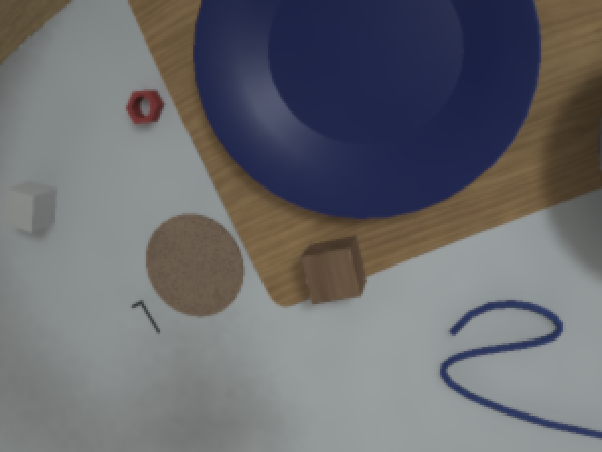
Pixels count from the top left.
the coaster at (195,264) or the plate at (367,49) in front: plate
front-most of the nut at (136,110), point (98,325): nut at (136,110)
the block at (333,270) distance to camera (centimetres): 39
nearer the camera, point (195,199) or point (414,179): point (414,179)
camera range to point (501,98) (centimetres): 36
